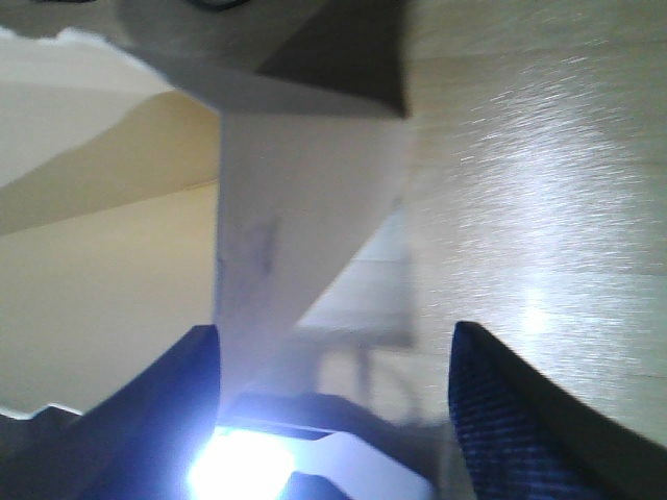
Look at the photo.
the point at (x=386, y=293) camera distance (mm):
696
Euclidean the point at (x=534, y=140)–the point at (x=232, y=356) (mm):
503
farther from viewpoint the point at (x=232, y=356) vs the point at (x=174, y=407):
point at (x=232, y=356)
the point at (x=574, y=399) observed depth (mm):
83
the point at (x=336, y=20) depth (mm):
654
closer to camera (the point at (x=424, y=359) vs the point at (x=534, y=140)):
point at (x=534, y=140)
